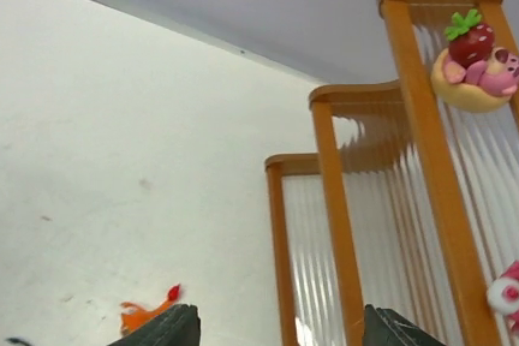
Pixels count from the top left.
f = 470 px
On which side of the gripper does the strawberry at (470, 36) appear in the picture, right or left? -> right
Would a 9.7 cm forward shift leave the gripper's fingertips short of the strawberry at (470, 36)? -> yes
